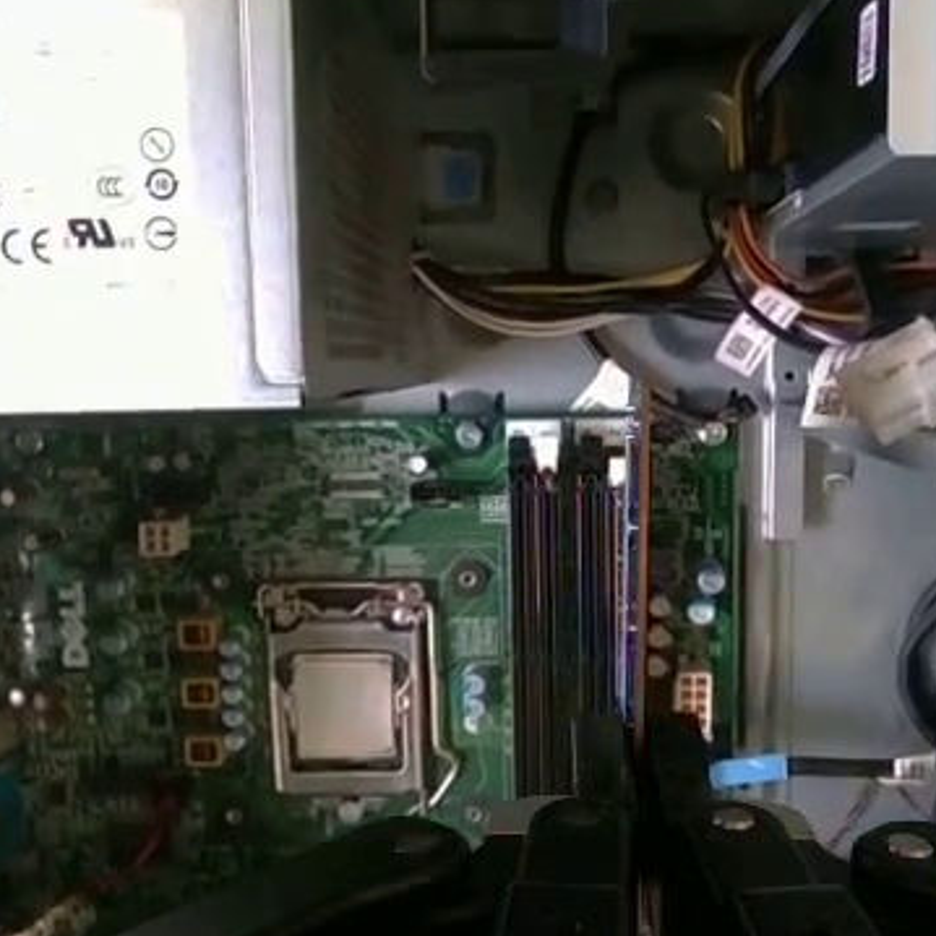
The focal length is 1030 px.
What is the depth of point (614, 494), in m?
0.298
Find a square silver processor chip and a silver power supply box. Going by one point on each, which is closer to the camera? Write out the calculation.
Square silver processor chip: pixel (342, 694), depth: about 31.1 cm
Silver power supply box: pixel (71, 147), depth: about 15.9 cm
Compare the depths: 15.9 < 31.1
Closer: silver power supply box
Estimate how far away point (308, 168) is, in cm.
16.8
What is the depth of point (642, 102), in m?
0.305
